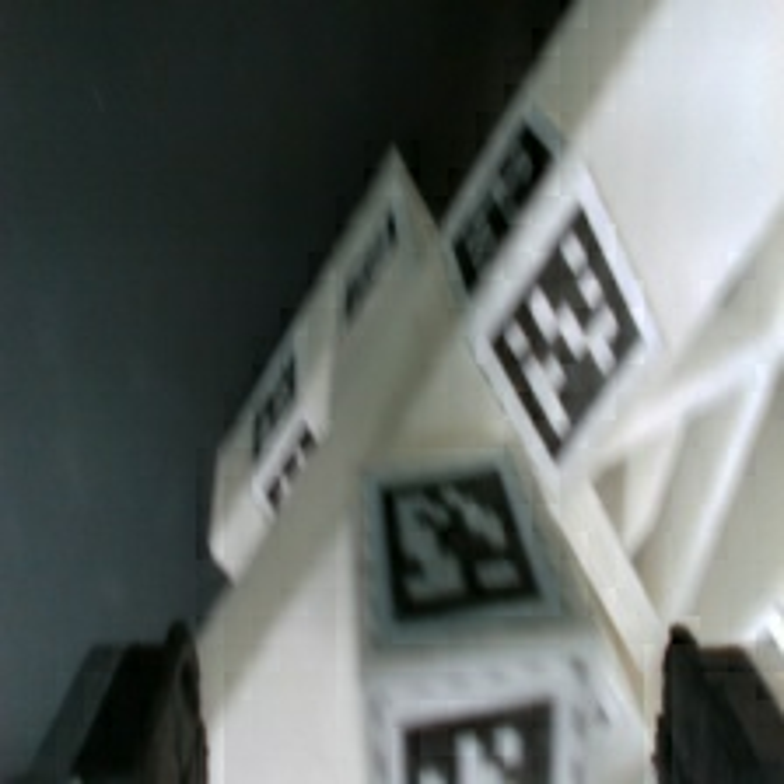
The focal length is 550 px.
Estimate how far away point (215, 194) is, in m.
0.184
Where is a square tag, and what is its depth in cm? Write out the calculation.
Position in the image: (456, 544)
Opposite edges: (368, 563), (533, 532)
Size in the image = sqrt((533 - 368)**2 + (563 - 532)**2) = 168 px
True size ~ 2.4 cm
Distance = focal length * true size / size in the image = 550 * 2.4 / 168 = 7.9 cm
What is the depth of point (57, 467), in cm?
20.4
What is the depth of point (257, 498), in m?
0.176
